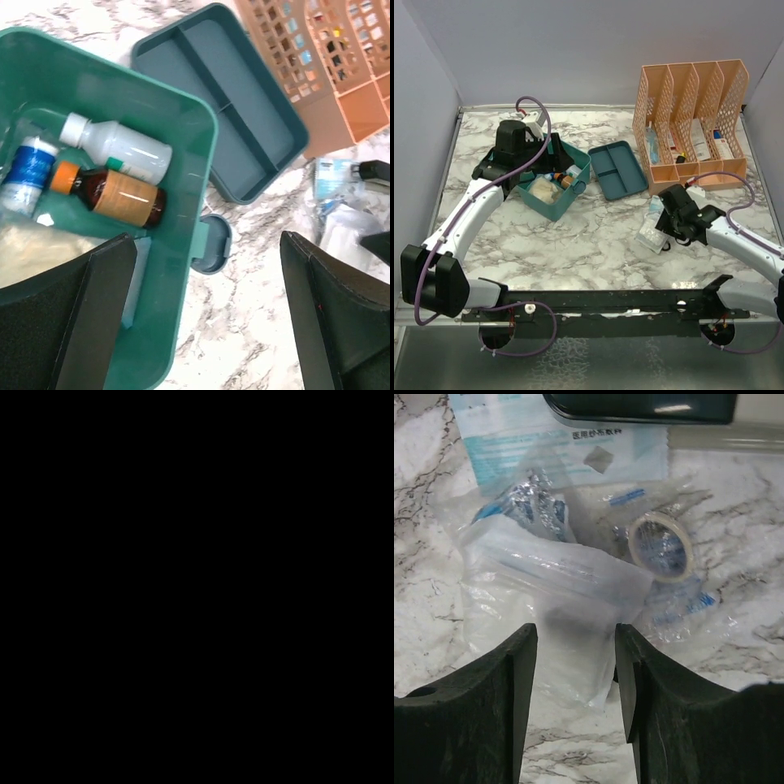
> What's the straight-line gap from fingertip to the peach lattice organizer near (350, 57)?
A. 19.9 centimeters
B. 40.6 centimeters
B
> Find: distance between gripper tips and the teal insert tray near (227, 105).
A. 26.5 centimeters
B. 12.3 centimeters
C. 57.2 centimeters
A
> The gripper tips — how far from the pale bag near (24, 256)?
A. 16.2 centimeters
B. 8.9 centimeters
A
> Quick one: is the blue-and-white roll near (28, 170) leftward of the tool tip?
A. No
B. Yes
B
